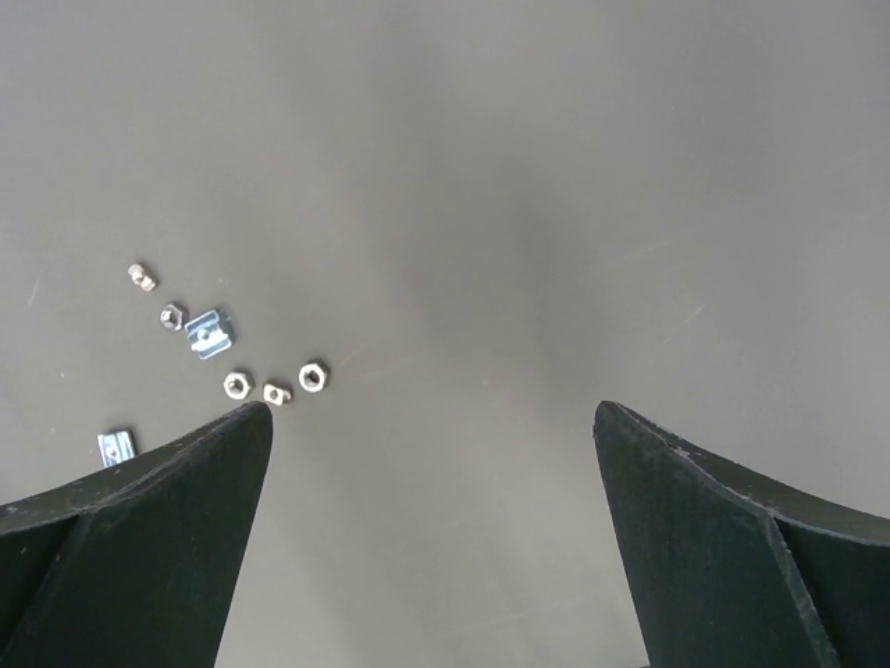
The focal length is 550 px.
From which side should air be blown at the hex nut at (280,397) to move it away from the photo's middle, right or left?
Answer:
right
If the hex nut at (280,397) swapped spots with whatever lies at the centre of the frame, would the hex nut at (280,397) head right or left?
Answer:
right
